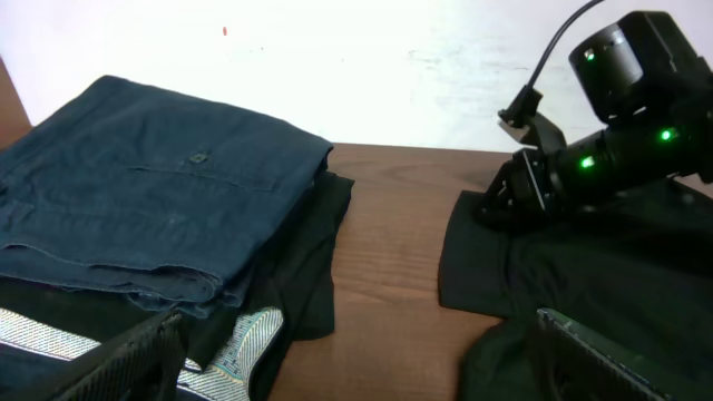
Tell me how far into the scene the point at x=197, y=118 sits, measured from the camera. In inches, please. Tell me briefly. From the lens, the point at x=197, y=118 is about 13.0 in away.
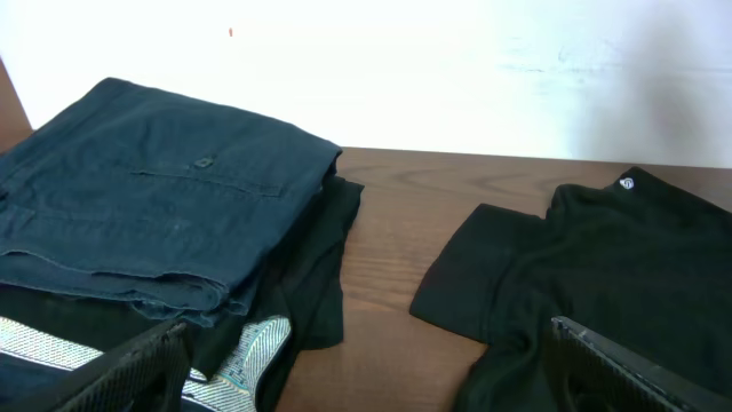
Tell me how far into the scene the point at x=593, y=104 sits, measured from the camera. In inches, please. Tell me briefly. From the lens, the point at x=593, y=104 is about 21.8 in away.
